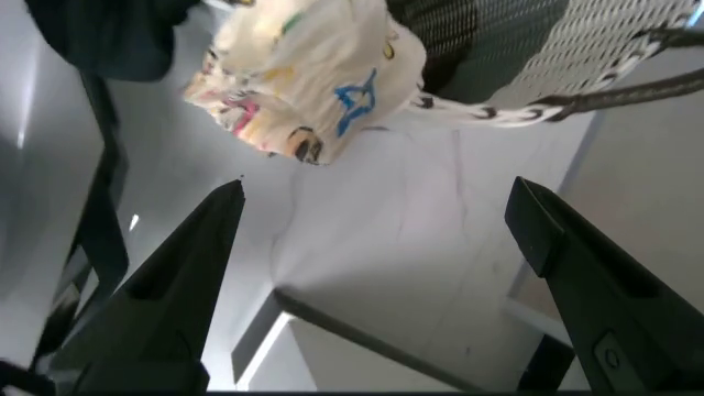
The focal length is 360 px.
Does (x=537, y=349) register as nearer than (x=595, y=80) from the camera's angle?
No

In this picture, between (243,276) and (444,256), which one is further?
(444,256)

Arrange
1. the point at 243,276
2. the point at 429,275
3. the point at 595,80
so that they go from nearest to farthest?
the point at 595,80 < the point at 243,276 < the point at 429,275

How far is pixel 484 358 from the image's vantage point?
36.21 inches

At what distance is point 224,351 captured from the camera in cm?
66.1

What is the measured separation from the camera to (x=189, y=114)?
0.572 meters

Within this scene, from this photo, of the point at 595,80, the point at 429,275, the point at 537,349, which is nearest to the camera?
the point at 595,80

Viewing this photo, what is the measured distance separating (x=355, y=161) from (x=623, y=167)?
0.652m

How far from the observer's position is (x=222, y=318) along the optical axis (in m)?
0.648

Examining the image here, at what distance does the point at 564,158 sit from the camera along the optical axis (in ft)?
2.996

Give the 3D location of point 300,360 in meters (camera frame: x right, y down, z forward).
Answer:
(-0.068, 0.222, 0.489)

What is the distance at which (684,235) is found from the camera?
0.691 metres

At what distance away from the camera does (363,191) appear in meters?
0.711

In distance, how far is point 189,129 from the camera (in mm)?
576

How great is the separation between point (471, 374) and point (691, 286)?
50.6cm

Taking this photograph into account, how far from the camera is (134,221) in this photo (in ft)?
1.865

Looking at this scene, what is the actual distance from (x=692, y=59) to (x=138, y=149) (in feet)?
3.915

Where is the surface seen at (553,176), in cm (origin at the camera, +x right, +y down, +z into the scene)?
(52.3, -5.8, 90.9)

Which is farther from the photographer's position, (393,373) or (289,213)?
(289,213)

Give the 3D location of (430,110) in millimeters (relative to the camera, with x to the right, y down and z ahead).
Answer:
(48, -52, 210)

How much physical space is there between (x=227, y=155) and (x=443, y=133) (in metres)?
0.442

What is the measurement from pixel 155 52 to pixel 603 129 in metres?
1.050

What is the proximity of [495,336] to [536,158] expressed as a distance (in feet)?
1.529
